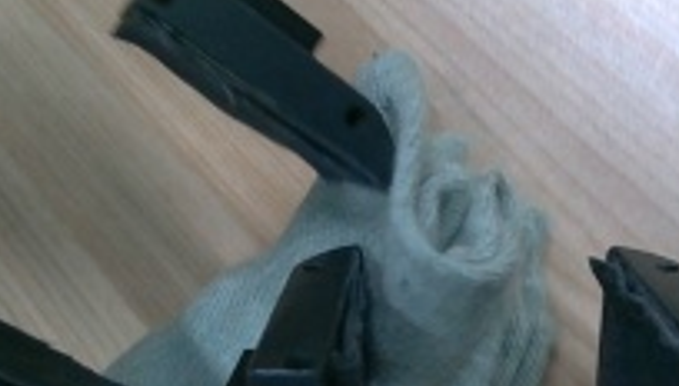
Quick one: depth of the spot at pixel (x=58, y=178)?
A: 9.6 centimeters
B: 16.3 centimeters

B

Estimate, in the real 3D scene, the distance from the spot at pixel (x=154, y=364) to the spot at pixel (x=647, y=21).
A: 14.9 centimeters
B: 10.1 centimeters

B

Would you say the spot at pixel (x=407, y=78) lies more than 6.6 centimeters from where the camera is?
A: No
B: Yes

B

Which has the larger distance to the camera, the spot at pixel (x=154, y=364) or the spot at pixel (x=71, y=287)?
A: the spot at pixel (x=71, y=287)
B: the spot at pixel (x=154, y=364)

A

